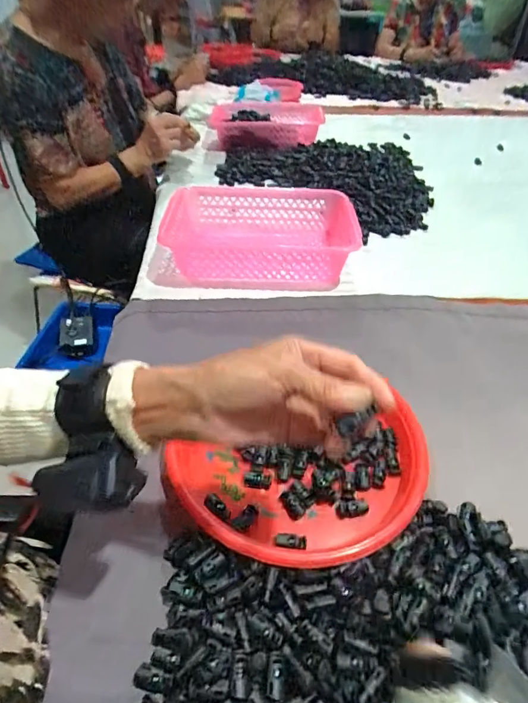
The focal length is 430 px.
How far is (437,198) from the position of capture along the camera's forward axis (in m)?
0.96

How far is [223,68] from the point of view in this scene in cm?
194.3

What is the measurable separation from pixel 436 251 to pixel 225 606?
69.1cm

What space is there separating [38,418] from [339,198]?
0.63 m

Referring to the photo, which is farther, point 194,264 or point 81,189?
point 81,189

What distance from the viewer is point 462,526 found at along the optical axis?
1.235ft

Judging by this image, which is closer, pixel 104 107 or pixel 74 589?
pixel 74 589

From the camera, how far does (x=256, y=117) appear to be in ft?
3.96

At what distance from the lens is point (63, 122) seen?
875 millimetres

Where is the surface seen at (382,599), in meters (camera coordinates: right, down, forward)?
(0.090, 0.189, 0.323)

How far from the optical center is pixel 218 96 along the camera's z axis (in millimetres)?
1659

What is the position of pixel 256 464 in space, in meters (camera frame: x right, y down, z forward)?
(-0.007, 0.114, 0.429)

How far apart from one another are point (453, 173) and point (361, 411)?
104.6cm

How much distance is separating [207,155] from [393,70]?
149.0 centimetres

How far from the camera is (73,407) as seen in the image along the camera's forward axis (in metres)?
0.28

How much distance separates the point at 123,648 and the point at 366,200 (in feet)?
2.76

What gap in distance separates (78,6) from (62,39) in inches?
4.78

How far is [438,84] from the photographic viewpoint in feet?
6.03

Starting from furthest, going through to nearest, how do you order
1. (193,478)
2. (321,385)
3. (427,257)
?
(427,257) > (193,478) > (321,385)

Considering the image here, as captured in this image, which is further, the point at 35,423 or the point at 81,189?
the point at 81,189

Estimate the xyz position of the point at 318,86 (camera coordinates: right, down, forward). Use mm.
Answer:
(230, -1120, 1801)

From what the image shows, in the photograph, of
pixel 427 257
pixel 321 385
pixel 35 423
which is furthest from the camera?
pixel 427 257

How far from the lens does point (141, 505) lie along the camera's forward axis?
39.9 centimetres
